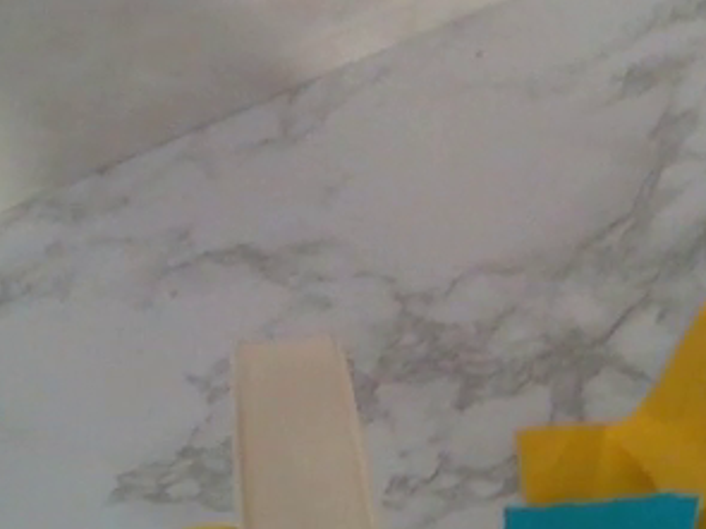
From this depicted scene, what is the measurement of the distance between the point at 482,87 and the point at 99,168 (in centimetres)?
19.7

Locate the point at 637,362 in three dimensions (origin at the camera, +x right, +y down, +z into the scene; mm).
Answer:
(94, 32, 316)

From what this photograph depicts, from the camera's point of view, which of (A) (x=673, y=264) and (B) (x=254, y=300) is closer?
(A) (x=673, y=264)

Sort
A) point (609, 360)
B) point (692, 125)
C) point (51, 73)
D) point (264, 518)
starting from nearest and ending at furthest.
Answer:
point (264, 518), point (609, 360), point (692, 125), point (51, 73)

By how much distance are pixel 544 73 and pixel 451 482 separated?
0.170 metres

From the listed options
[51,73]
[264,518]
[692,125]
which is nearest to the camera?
[264,518]

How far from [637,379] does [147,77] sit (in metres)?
0.245

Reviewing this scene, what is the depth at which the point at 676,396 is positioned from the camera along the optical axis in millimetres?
304

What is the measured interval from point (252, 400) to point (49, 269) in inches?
14.77

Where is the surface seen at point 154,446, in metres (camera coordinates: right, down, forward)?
(-0.079, 0.072, 0.379)

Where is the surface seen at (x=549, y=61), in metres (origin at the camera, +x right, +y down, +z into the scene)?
(0.081, -0.084, 0.387)

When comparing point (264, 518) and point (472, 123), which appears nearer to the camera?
point (264, 518)

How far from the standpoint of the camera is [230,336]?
388mm

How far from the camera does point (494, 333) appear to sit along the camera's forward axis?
1.122ft

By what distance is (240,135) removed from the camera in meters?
0.439

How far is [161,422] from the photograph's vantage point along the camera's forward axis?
38.3cm

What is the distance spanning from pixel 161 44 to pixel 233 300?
115 millimetres

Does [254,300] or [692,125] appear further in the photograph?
[254,300]

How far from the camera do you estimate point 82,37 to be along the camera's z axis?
15.35 inches

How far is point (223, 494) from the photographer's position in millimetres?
357

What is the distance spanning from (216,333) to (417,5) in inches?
6.52

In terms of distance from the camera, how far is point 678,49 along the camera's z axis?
1.194 ft

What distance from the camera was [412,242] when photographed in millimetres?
373
